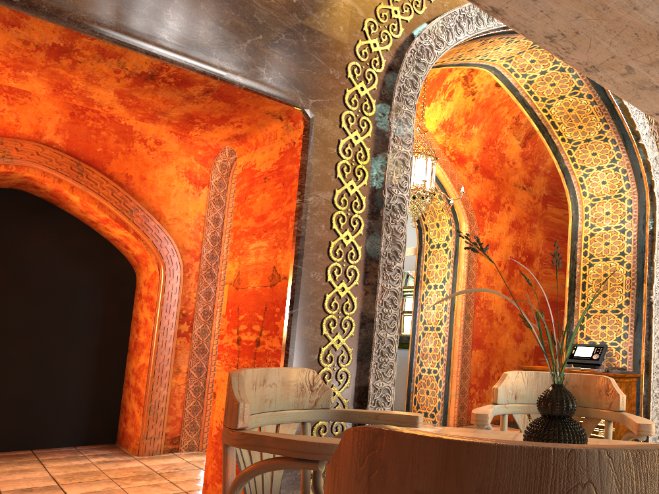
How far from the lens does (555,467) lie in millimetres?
653

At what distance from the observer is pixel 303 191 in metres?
3.73

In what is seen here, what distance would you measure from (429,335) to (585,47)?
730cm

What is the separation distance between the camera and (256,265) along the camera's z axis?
413cm

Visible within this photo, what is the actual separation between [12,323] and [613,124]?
6.62 meters

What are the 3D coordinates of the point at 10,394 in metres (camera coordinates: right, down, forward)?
(-3.08, 1.51, 6.47)

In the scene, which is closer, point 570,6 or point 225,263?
point 570,6

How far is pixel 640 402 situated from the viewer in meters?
5.63

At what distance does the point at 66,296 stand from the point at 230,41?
4.24 metres

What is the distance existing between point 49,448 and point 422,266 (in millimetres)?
5511

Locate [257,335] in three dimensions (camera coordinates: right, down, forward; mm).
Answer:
(-453, 594, 3930)

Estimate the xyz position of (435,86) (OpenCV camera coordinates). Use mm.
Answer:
(1479, -2318, 8158)

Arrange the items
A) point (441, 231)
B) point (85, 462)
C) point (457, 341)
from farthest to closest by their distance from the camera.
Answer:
point (441, 231), point (457, 341), point (85, 462)

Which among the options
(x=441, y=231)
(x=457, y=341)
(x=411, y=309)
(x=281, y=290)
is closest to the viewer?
(x=281, y=290)

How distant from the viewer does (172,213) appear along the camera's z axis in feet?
21.6

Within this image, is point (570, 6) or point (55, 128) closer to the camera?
point (570, 6)

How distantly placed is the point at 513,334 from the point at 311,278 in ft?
21.1

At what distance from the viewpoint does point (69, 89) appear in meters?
3.99

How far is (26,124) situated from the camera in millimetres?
6036

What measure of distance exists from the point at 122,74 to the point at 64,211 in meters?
3.66

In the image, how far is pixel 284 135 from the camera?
404cm

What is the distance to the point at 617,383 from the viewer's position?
551 centimetres

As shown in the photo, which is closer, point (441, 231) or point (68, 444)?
point (68, 444)
